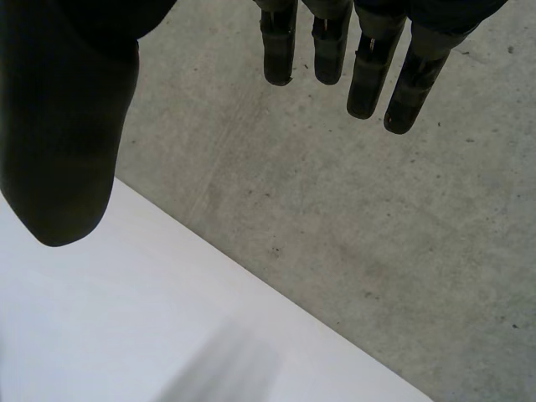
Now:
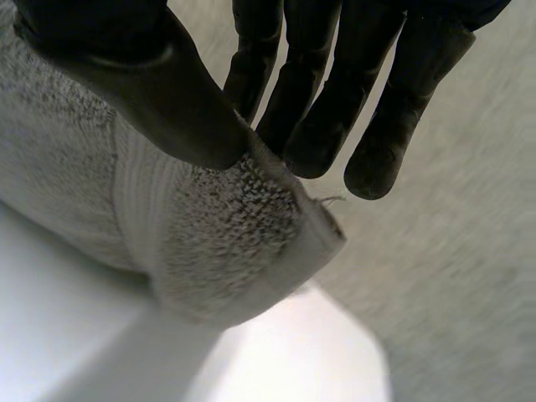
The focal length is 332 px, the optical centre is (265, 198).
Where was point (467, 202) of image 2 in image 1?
[512, 250]
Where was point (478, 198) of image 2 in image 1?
[523, 246]
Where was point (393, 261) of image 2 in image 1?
[442, 319]
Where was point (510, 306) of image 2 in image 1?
out of view
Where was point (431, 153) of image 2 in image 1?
[463, 205]
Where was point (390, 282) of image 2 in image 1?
[443, 341]
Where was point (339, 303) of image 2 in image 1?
[392, 368]
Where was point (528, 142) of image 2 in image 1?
out of view
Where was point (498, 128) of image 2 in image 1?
[530, 172]
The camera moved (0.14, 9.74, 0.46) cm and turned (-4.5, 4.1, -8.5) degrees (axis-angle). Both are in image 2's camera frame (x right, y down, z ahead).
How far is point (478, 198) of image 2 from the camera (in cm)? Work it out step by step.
Same point in image 1: (523, 246)
Lens distortion: small
With the camera's turn undone = (523, 246) rotated by (4.5, -4.1, 8.5) degrees = (477, 252)
Parallax in y = 252 - 198 = 54 px
Pixels from centre = 252 - 198 = 54 px
Depth = (focal length * move down - pixels from centre * move ahead) / parallax = (332 * 9.74 - 54 * 0.46) / 54 = (3233.68 - 24.84) / 54 = 3208.84 / 54 = 59.4 cm
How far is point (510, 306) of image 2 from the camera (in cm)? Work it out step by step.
Same point in image 1: out of view, so can't triangulate
Depth by eye ~ 60.9 cm
